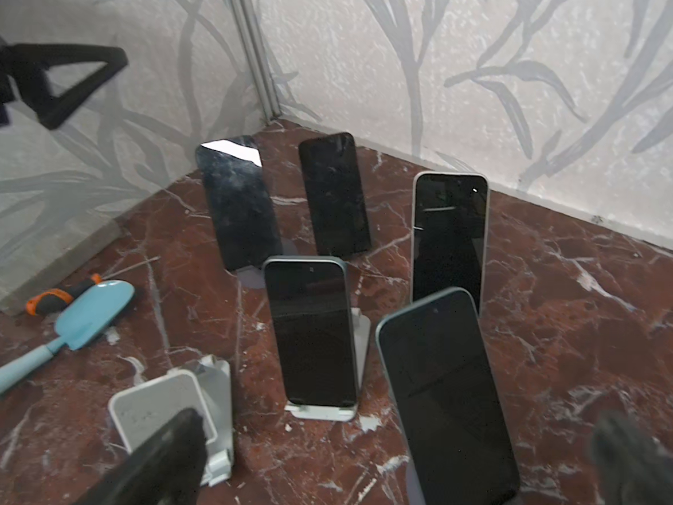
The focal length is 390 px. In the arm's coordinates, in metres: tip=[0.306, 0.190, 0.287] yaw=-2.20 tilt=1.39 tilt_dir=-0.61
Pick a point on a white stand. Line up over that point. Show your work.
White stand: pixel (306, 412)
Spot straight below the gripper: below the image
Offset right in the image ~ -0.107 m
Offset up in the image ~ 0.140 m
Image right, in the arm's axes = (cos(yaw), sin(yaw)) = (cos(-2.20), sin(-2.20)) = (-0.589, -0.808)
Image up, in the arm's axes = (-sin(yaw), cos(yaw)) = (0.808, -0.589)
Move = offset right * image right + offset up * image up = -0.107 * (-0.589, -0.808) + 0.140 * (0.808, -0.589) = (0.176, 0.004) m
Goal = tip + move = (0.306, 0.190) + (0.176, 0.004) = (0.482, 0.194) m
Length of the move = sqrt(0.176**2 + 0.004**2) = 0.176 m
Lined up to begin with (within 0.02 m)? 0.176 >= 0.02, so no
